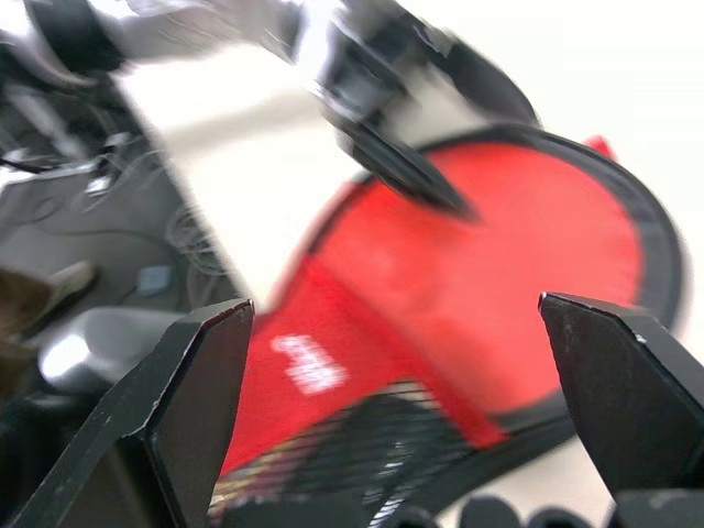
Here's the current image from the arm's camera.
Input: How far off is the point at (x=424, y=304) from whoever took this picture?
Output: 21.9 cm
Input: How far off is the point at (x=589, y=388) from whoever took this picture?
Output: 8.4 cm
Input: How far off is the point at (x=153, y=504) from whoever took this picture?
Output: 6.0 cm
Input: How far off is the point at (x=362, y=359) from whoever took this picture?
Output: 21.0 cm
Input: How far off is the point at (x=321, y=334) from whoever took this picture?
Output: 21.9 cm
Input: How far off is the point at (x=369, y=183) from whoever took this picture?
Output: 26.0 cm
